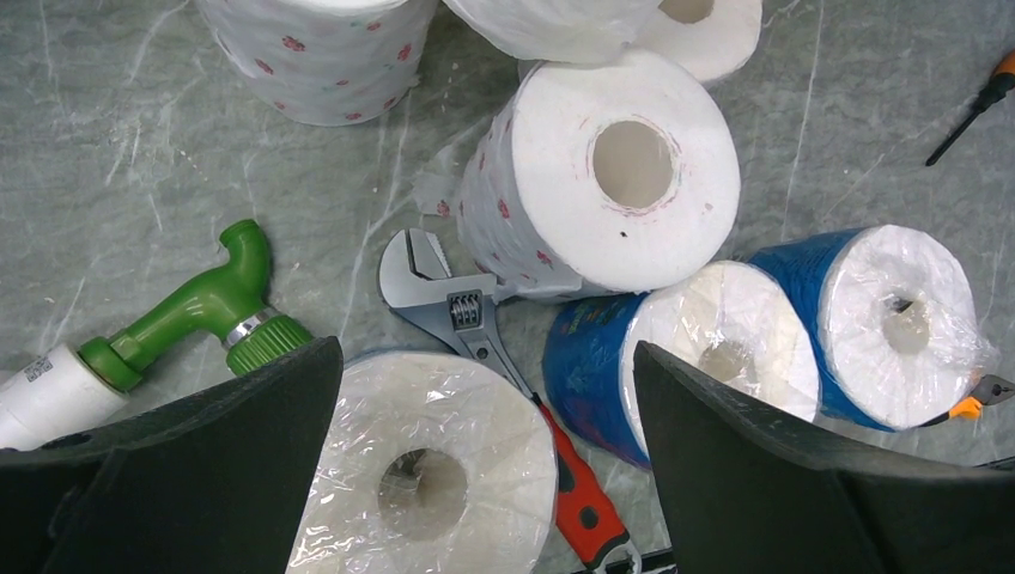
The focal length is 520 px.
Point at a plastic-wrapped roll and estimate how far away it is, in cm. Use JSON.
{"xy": [875, 284], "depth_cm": 26.9}
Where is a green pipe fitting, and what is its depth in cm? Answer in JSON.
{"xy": [213, 305], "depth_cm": 24.9}
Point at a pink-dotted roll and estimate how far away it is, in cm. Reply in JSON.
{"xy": [322, 54], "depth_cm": 22.2}
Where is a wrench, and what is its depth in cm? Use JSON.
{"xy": [445, 304], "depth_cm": 29.6}
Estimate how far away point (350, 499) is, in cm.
18.8
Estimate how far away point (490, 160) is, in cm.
23.6
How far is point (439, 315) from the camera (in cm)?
29.6
